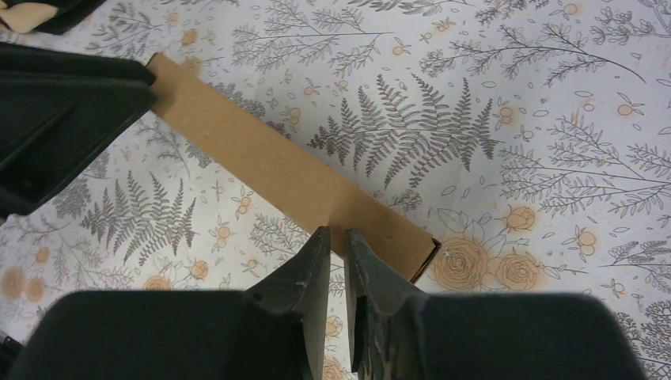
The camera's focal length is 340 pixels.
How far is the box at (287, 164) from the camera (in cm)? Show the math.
True span: about 3.0 cm
Edges: (265, 198), (299, 147)
Apparent span = sqrt((299 - 265)^2 + (198 - 147)^2) = 61 px
Depth = focal length * true span / apparent span = 340 * 3.0 / 61 = 16.7 cm
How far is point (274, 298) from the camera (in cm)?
7.4
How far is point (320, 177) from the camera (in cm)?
16.2
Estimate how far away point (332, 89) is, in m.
0.31
